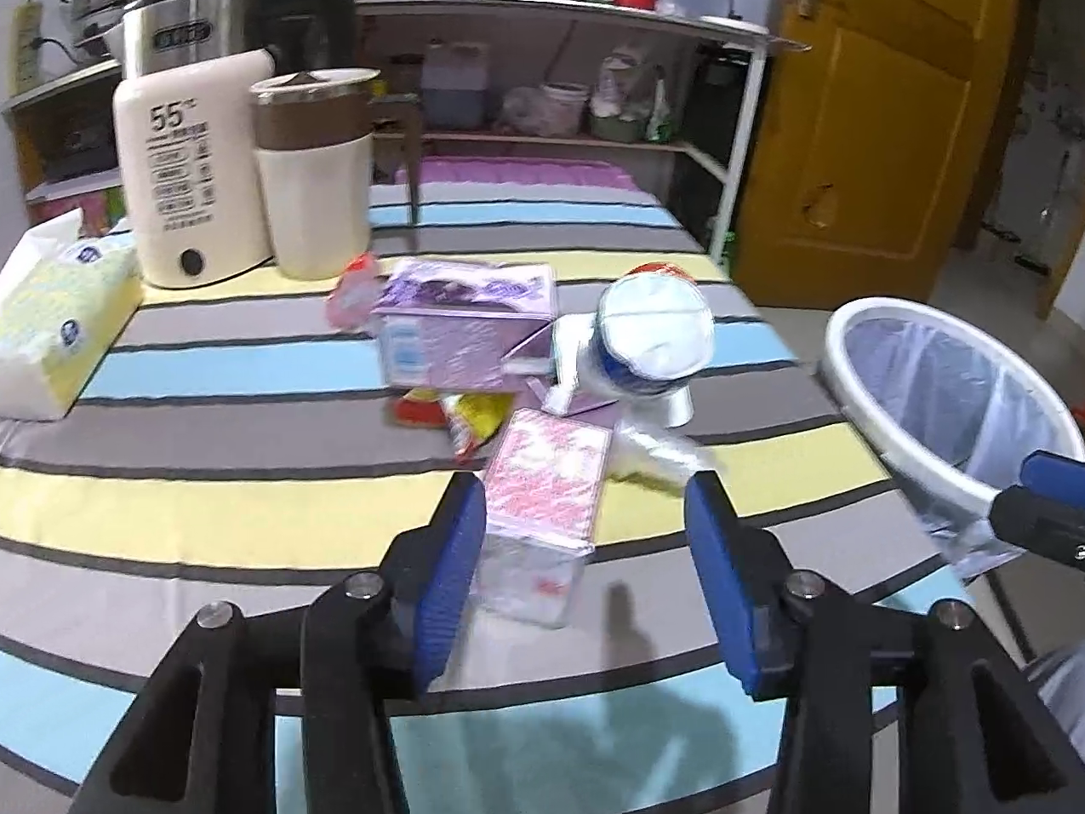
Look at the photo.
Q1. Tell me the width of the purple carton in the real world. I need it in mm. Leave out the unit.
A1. 67

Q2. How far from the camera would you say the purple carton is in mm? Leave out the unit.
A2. 193

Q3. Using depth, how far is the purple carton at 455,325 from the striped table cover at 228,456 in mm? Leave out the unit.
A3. 130

